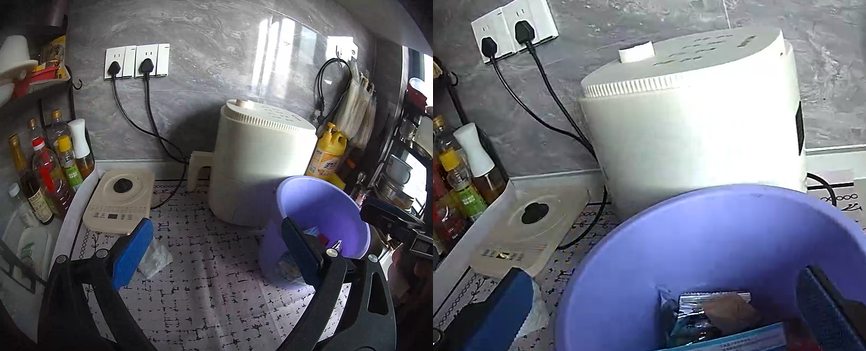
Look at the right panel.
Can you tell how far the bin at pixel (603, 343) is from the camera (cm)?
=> About 20.8 cm.
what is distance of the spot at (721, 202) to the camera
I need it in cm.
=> About 24.9 cm.
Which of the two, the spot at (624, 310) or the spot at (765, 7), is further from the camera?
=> The spot at (765, 7).
